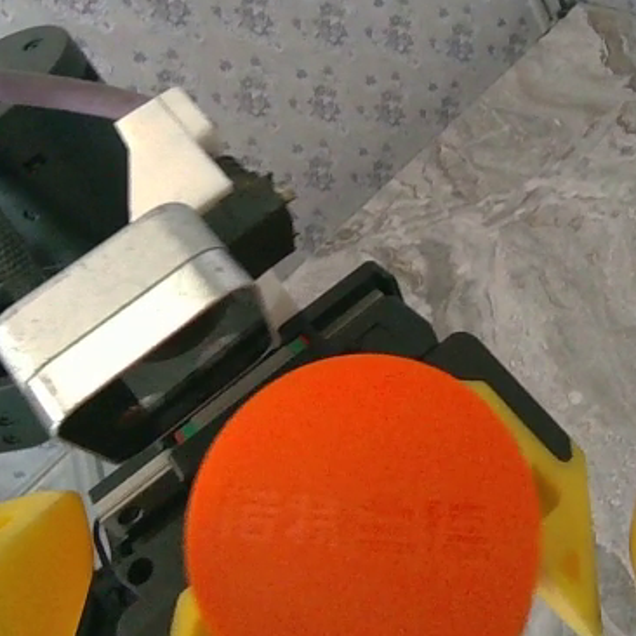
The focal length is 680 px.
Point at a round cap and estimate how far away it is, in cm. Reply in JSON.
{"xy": [364, 513], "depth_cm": 9.2}
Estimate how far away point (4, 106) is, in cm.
17.3
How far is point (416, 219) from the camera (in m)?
0.721
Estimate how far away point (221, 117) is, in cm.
73.3
